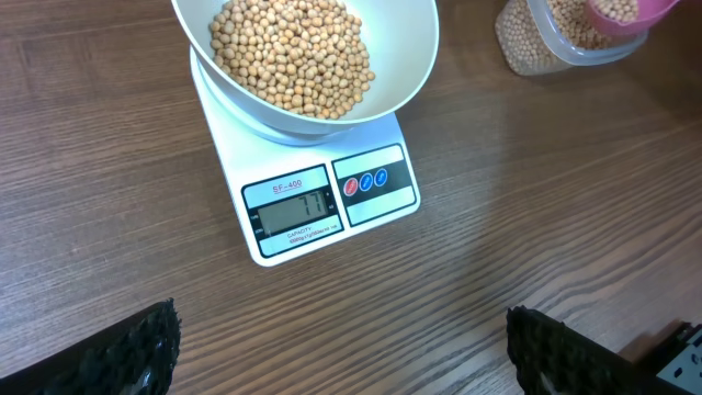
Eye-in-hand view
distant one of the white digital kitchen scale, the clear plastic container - The clear plastic container
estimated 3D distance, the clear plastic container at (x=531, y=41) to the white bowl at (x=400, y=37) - 17.7 centimeters
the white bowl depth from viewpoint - 26.6 centimeters
